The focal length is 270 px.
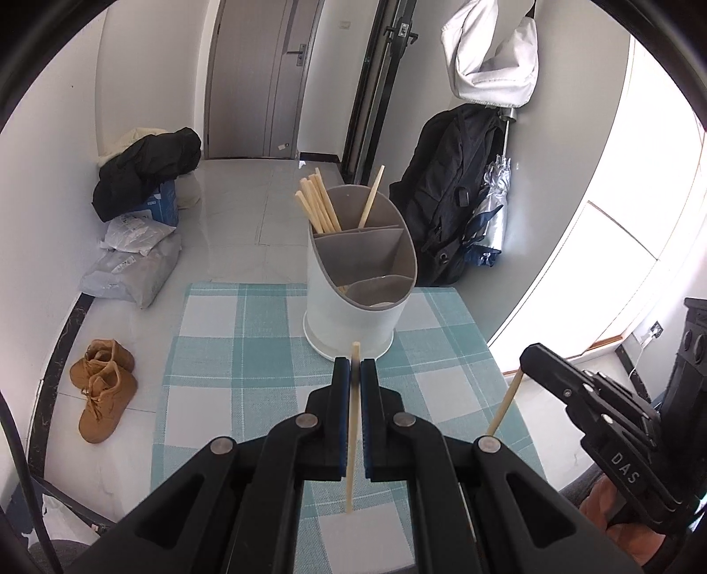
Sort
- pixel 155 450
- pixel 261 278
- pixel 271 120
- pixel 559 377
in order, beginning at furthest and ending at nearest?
pixel 271 120
pixel 261 278
pixel 155 450
pixel 559 377

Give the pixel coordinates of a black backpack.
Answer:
[451, 194]

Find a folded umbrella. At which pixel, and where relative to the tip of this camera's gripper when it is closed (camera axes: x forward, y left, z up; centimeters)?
(495, 212), offset (31.1, -26.8, 20.1)

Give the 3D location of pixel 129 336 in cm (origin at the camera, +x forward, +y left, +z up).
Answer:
(69.2, 76.0, -11.9)

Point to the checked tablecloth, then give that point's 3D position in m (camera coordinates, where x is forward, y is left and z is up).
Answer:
[230,353], at (0.300, 0.147, -0.063)

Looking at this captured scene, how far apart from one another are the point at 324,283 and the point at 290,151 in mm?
2393

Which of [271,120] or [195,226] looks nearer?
[195,226]

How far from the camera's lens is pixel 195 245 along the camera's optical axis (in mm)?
1091

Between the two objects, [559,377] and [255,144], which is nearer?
[559,377]

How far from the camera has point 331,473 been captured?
0.064m

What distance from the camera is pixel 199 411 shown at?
0.783ft

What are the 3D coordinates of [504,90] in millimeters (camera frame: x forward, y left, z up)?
(311, -266, 369)

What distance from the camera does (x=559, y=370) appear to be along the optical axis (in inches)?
4.67

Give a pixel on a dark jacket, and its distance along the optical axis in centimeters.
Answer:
[146,168], 70.6 centimeters

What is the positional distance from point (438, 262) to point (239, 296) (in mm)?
383

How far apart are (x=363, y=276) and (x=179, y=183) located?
1.469m

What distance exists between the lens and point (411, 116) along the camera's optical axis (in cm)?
84.0

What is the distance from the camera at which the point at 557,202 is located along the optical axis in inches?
13.73

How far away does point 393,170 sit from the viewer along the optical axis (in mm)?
1025

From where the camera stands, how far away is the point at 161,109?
1.043 m

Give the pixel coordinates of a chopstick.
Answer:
(352, 442)

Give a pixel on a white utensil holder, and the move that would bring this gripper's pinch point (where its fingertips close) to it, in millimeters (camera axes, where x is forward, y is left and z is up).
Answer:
[354, 309], offset (120, -2, 27)

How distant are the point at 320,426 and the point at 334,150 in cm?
257.0
